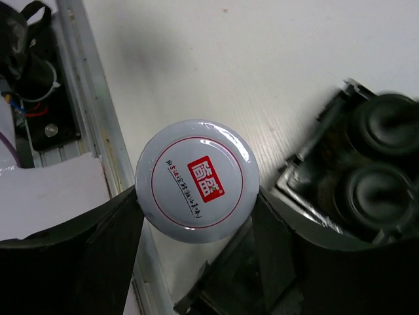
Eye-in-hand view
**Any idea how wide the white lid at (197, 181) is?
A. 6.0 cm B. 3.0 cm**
A.

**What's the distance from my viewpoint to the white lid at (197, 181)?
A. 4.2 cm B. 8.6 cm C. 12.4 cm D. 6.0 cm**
C.

